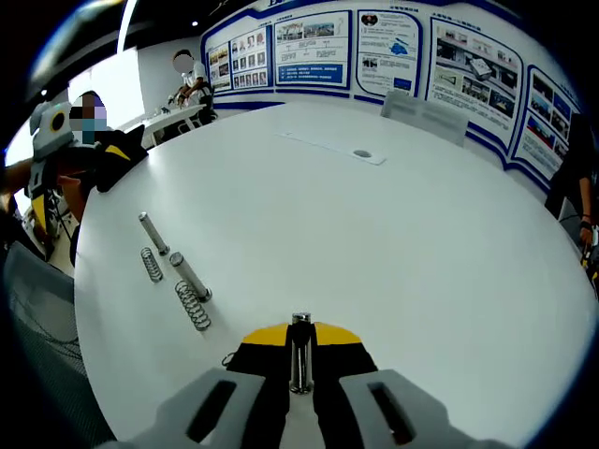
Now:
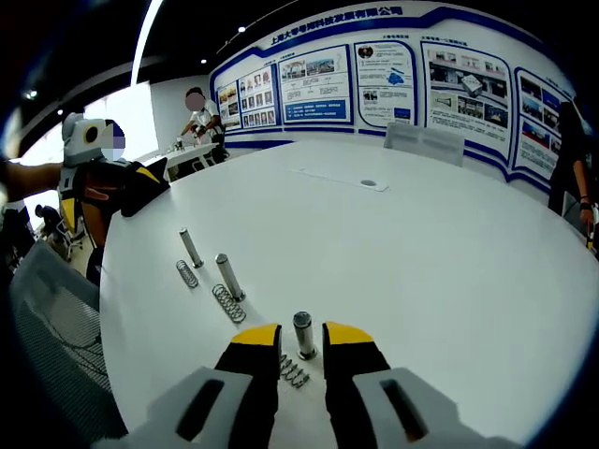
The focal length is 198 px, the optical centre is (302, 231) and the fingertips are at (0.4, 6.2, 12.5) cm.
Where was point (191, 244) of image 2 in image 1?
[154, 230]
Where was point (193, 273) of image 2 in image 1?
[157, 264]
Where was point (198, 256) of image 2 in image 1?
[163, 242]
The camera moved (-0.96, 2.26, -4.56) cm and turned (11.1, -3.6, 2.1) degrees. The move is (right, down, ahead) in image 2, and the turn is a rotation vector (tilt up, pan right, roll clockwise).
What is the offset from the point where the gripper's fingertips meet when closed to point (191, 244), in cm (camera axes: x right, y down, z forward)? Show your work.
Same point in image 1: (154, 230)
Lens distortion: large, but it mostly cancels out here
Without the rotation = (154, 230) rotated by (-11.1, 3.6, -2.1) degrees = (171, 273)
Disparity in y = 273 - 244 = 29 px
Pixels from centre = 273 - 231 = 42 px
Depth = (focal length * move down - pixels from centre * move ahead) / disparity = (198 * 2.26 - 42 * (-4.56)) / 29 = (447.48 - (-191.52)) / 29 = 639 / 29 = 22.0 cm
Right of the camera ~ -14.0 cm
Down from the camera ~ 1.7 cm
Offset = (right, down, depth) - fingertips = (-14.0, 1.7, 22.0) - (0.4, 6.2, 12.5) = (-14.4, -4.5, 9.5) cm
Would the fingertips close on that exact spot? no
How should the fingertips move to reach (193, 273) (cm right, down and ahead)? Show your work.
Same point in image 1: (157, 264)
Lens distortion: large, but it mostly cancels out here
Without the rotation = (157, 264) rotated by (-11.1, 3.6, -2.1) degrees = (170, 308)
Disparity in y = 308 - 273 = 35 px
Pixels from centre = 308 - 231 = 77 px
Depth = (focal length * move down - pixels from centre * move ahead) / disparity = (198 * 2.26 - 77 * (-4.56)) / 35 = (447.48 - (-351.12)) / 35 = 798.6 / 35 = 22.8 cm
Right of the camera ~ -14.5 cm
Down from the camera ~ 5.6 cm
Offset = (right, down, depth) - fingertips = (-14.5, 5.6, 22.8) - (0.4, 6.2, 12.5) = (-14.9, -0.6, 10.3) cm
Would the fingertips close on that exact spot? no
